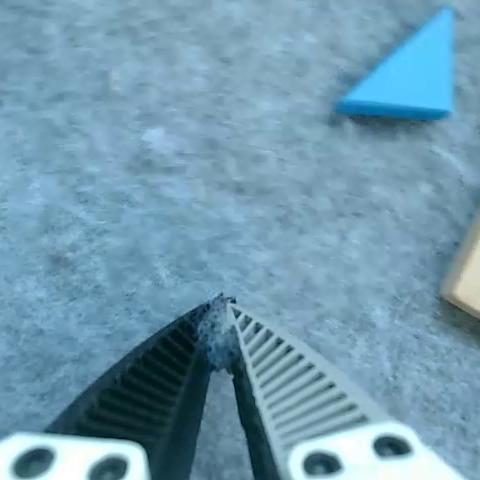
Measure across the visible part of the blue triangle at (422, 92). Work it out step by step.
True size ≈ 2.4 cm
Opposite edges: (389, 55), (443, 116)
Apparent size = √((443 − 389)² + (116 − 55)²) = 81 px
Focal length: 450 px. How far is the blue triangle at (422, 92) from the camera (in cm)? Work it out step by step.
Depth = focal length × true size / apparent size = 450 × 2.4 / 81 = 13.3 cm
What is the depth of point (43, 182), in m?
0.129
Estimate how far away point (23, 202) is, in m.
0.129
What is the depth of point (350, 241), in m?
0.135
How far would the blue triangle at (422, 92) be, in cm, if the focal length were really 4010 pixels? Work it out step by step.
Depth = focal length × true size / apparent size = 4010 × 2.4 / 81 = 118.8 cm
